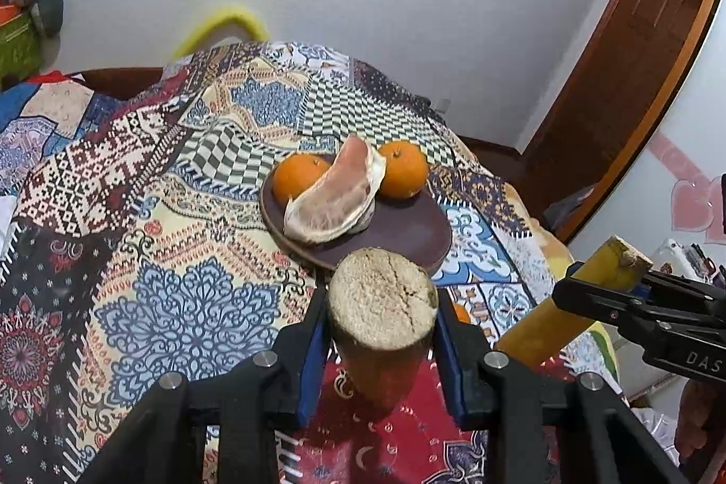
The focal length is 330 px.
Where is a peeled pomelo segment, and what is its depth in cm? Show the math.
Pixel: (336, 202)
Endpoints: (318, 180), (361, 220)
Apparent size = sqrt((361 - 318)^2 + (220 - 180)^2) = 59 px
Physical size ≈ 5.2 cm
Distance from the camera = focal length * physical size / apparent size = 330 * 5.2 / 59 = 29.1 cm
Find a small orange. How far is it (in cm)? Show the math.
Pixel: (407, 169)
Endpoints: (403, 140), (404, 199)
Apparent size = sqrt((404 - 403)^2 + (199 - 140)^2) = 59 px
Physical size ≈ 6.6 cm
Distance from the camera = focal length * physical size / apparent size = 330 * 6.6 / 59 = 36.9 cm
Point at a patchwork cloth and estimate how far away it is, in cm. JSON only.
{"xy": [142, 264], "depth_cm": 18.0}
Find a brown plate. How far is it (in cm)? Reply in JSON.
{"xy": [412, 229], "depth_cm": 34.1}
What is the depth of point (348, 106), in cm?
54.4
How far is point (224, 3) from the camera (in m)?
1.029
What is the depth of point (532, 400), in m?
0.061
